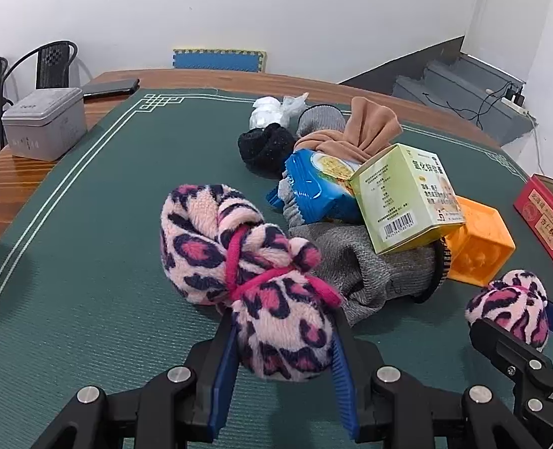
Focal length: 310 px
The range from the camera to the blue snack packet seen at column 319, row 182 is 18.3 cm.
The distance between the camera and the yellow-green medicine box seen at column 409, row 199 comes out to 15.0 cm.
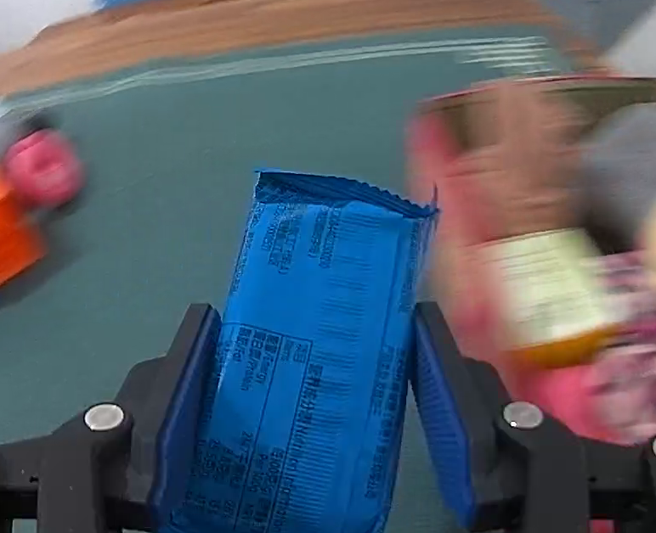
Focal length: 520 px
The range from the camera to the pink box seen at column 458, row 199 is 21.7 cm.
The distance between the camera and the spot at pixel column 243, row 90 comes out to 41.6 cm.
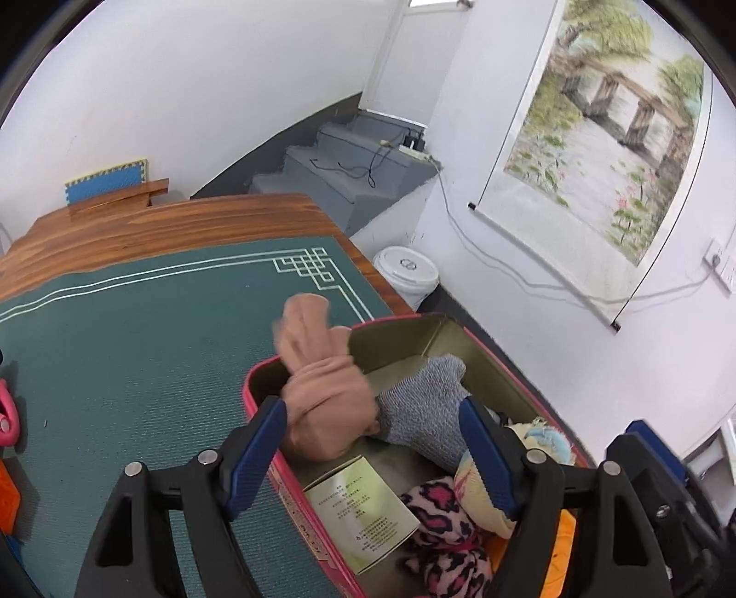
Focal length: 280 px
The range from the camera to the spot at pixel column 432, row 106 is 116.1 cm.
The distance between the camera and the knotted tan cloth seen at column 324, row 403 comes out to 13.7 cm.
